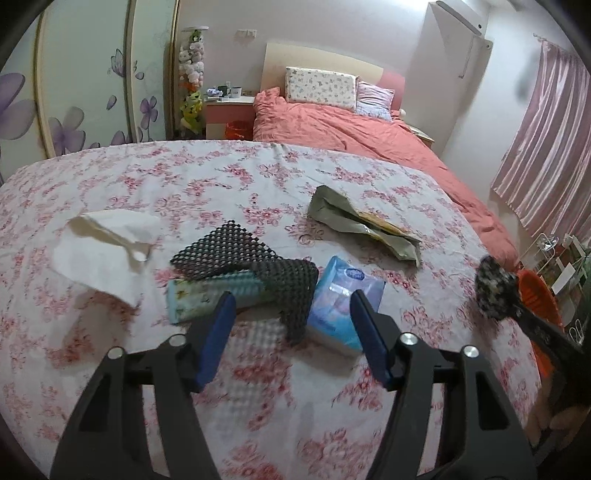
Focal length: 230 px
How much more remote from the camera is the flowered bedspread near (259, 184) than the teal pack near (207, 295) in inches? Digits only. 5
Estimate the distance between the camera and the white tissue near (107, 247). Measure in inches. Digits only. 5
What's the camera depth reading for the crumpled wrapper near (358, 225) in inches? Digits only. 9
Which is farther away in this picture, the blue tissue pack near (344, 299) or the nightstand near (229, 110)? nightstand
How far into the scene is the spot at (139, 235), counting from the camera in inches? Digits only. 6
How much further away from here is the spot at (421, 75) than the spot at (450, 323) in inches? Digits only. 61
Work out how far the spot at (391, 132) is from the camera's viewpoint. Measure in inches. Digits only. 62
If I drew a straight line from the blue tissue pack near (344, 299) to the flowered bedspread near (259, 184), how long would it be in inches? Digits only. 7
